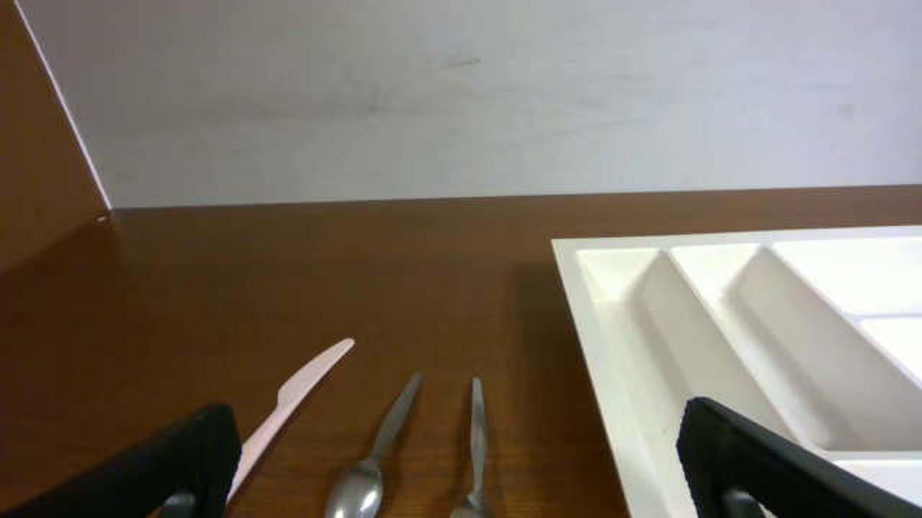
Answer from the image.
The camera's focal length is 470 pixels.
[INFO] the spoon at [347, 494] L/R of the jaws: Left.
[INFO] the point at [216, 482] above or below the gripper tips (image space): Below.
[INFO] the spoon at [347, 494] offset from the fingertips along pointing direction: 10.3 centimeters.
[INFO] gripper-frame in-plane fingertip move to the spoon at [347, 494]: Left: 6.4 centimeters, down: 15.8 centimeters.
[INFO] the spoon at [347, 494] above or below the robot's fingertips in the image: Below.
